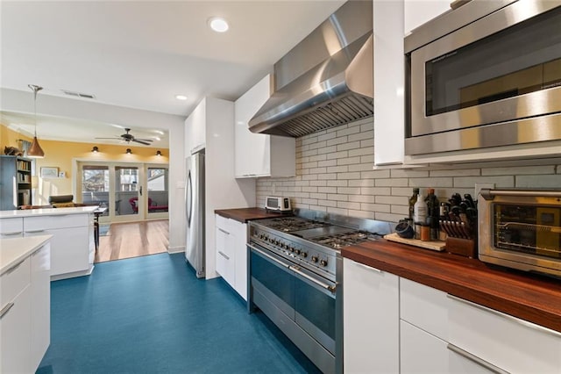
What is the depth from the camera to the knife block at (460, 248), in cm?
110.0
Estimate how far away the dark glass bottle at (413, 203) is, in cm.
147.9
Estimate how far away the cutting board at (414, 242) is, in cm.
127.1
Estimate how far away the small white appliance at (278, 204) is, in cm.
273.4
